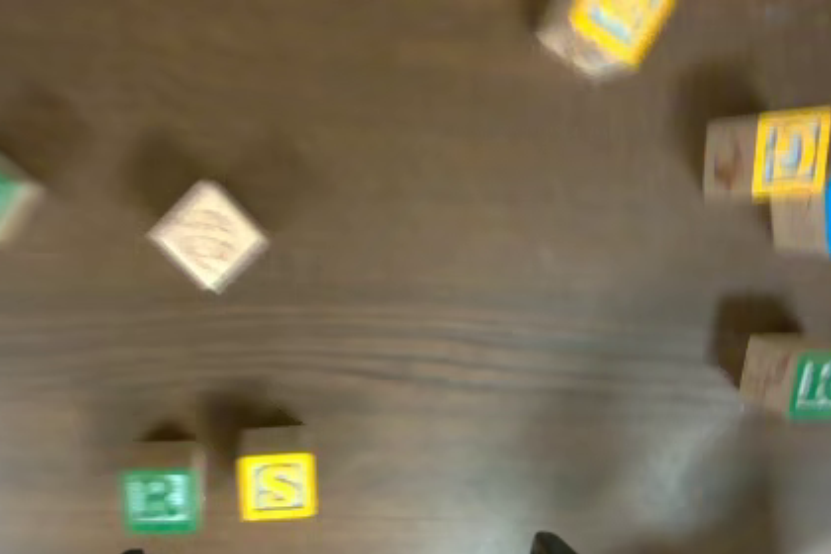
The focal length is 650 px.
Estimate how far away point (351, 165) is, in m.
0.269
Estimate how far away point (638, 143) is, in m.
0.276
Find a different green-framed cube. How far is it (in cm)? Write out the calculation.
Pixel: (800, 378)
Edge pixels: (792, 417), (809, 340)
Size in the image = √((809 - 792)² + (417 - 340)²) = 79 px
True size ≈ 3.6 cm
Depth = focal length × true size / size in the image = 650 × 3.6 / 79 = 29.6 cm
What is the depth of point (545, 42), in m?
0.260
